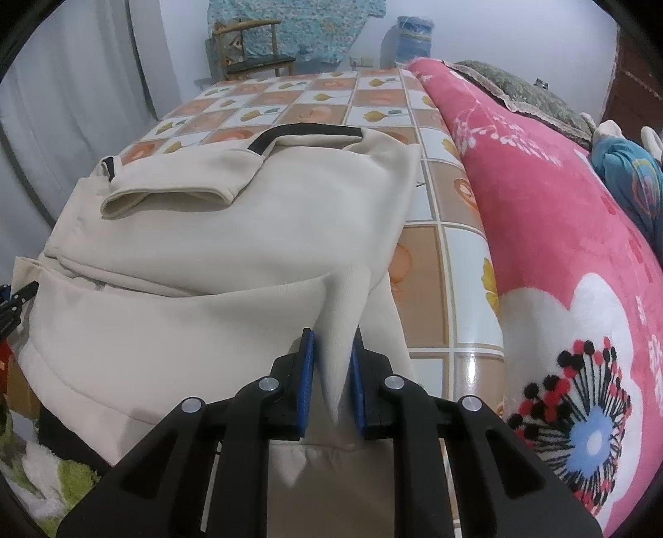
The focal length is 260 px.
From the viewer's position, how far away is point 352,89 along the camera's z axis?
1.417 feet

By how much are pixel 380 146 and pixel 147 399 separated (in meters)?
0.291

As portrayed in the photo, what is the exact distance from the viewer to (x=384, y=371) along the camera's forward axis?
8.7 centimetres

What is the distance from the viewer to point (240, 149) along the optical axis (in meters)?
0.214

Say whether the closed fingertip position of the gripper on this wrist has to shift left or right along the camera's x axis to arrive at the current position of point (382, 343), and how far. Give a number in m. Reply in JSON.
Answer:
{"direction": "right", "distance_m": 0.027}

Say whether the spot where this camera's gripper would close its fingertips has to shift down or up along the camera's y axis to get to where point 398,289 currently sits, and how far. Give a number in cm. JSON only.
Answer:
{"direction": "up", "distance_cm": 2.6}

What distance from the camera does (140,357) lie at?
130 millimetres

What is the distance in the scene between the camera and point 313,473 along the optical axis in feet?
0.303

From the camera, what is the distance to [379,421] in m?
0.065

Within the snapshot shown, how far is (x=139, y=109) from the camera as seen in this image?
1153 millimetres

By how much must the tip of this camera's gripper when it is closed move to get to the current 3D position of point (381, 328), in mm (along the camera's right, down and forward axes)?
(27, -6, 8)

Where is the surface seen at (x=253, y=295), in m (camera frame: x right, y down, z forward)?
(-0.046, 0.013, 0.149)

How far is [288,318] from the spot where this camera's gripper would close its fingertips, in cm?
2.9

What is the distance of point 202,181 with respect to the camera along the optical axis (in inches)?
7.87

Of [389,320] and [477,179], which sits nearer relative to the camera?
[389,320]

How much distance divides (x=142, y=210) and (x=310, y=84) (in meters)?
0.470

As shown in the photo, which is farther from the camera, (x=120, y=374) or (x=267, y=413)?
(x=120, y=374)

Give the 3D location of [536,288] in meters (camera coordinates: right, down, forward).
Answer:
(0.148, 0.011, 0.141)

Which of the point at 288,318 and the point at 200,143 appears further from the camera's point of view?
the point at 200,143

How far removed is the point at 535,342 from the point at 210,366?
20.4cm

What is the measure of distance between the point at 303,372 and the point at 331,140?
0.230m

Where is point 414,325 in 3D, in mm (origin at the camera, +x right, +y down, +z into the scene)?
(49, 31, 144)

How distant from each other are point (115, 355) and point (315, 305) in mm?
152

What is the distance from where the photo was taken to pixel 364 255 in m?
0.163

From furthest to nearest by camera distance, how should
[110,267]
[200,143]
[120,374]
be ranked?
1. [200,143]
2. [110,267]
3. [120,374]

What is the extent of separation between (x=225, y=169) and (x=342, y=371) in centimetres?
20.2

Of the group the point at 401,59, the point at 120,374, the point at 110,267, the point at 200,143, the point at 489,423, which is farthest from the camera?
the point at 401,59
